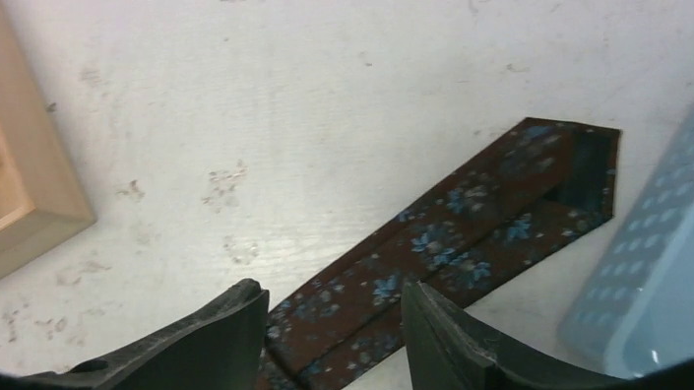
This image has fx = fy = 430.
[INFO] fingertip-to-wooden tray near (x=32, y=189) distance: 217 mm
